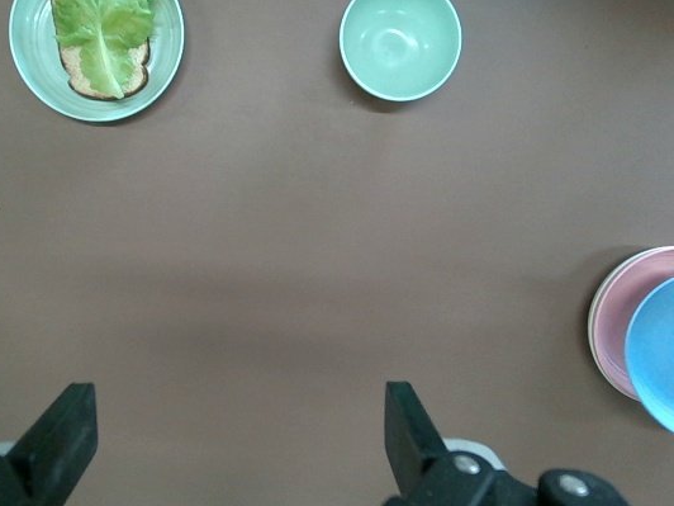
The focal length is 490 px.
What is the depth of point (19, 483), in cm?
10.1
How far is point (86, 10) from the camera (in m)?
0.543
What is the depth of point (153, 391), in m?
0.610
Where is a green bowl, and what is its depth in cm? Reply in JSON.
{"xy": [399, 31], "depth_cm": 56.4}
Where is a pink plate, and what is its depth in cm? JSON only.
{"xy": [625, 289], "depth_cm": 58.4}
